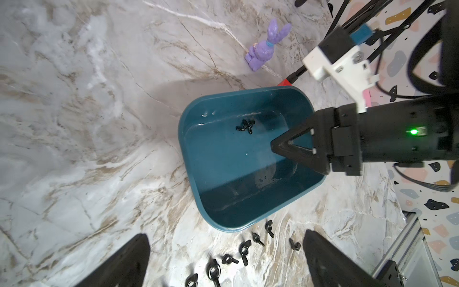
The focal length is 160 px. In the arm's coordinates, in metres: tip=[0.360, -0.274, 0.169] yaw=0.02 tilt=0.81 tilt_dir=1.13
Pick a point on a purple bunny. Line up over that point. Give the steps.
Purple bunny: at (260, 53)
Spot straight below the gripper: (181, 212)
Error right in the image ≈ 0.113 m
Error up in the image ≈ 0.250 m
Image right, in the arm's axes = (cos(yaw), sin(yaw)) = (cos(0.02), sin(0.02)) = (1.000, 0.020)
Image up, in the arm's axes = (-sin(yaw), cos(yaw)) = (-0.020, 1.000)
Move = error right * image right + error up * image up = 0.113 * (1.000, 0.020) + 0.250 * (-0.020, 1.000) = (0.108, 0.252) m
Goal = tip + move = (0.360, -0.274) + (0.108, 0.252) = (0.468, -0.022) m
Distance to move = sqrt(0.108^2 + 0.252^2) = 0.274 m
Lined up already (within 0.02 m)? 0.274 >= 0.02, so no
